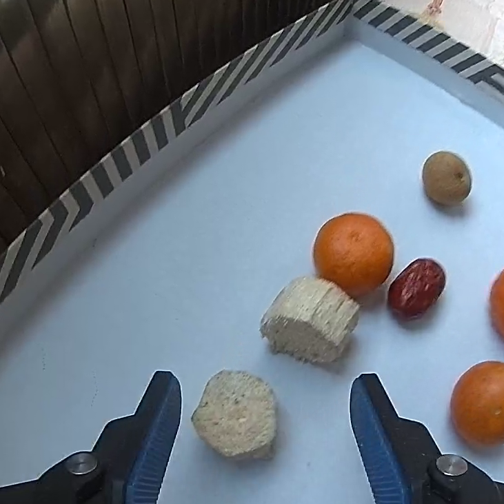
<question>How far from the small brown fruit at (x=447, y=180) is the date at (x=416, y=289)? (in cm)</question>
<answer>approx. 5.7 centimeters</answer>
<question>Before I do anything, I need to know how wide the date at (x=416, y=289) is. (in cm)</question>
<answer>approx. 1.8 centimeters</answer>
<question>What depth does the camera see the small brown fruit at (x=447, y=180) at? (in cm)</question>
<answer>approx. 17.4 centimeters</answer>
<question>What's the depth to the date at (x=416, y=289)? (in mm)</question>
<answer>approx. 157 millimeters</answer>
